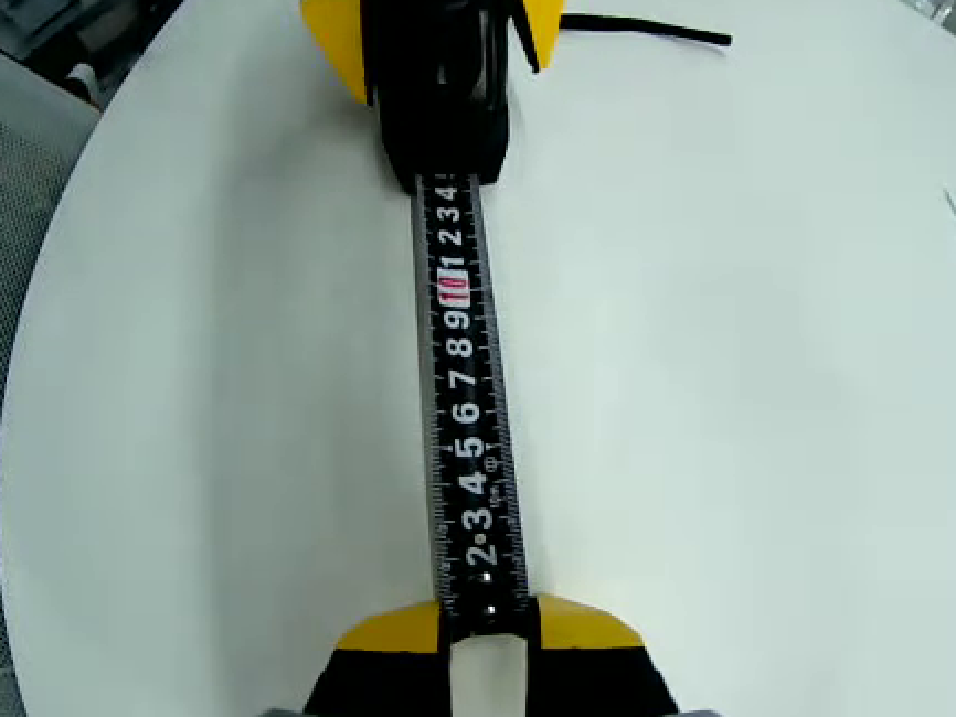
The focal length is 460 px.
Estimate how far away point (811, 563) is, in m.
0.122
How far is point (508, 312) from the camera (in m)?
0.151
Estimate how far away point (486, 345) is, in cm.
13.3
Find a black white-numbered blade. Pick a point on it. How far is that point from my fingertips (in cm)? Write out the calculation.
Where the fingertips would meet: at (505, 594), depth: about 12.5 cm
Black white-numbered blade: at (480, 565), depth: about 11.2 cm
Forward = object depth - fingertip depth = 11.2 - 12.5 = -1.3 cm
Right of the fingertips: about -0.7 cm
Down from the fingertips: about -1.5 cm
Total distance = sqrt(forward^2 + right^2 + down^2) = sqrt((-1.3)^2 + (-0.7)^2 + (-1.5)^2) = 2.1 cm
